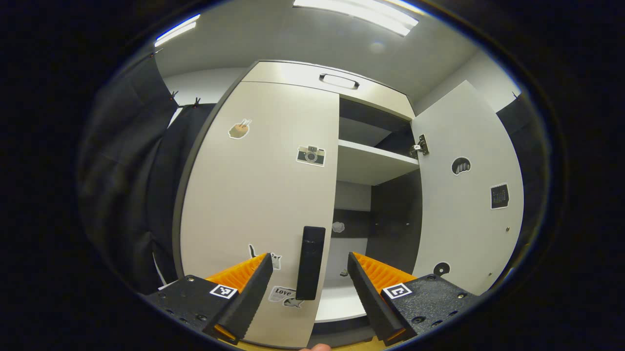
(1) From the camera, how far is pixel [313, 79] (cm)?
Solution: 34.6 cm.
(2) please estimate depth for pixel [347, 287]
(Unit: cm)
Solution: 43.5 cm.
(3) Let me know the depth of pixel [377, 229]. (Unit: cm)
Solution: 50.8 cm.
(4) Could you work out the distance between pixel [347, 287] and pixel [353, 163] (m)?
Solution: 0.509 m.
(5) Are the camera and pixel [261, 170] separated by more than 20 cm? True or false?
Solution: True.
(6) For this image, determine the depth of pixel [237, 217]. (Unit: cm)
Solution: 21.2 cm.
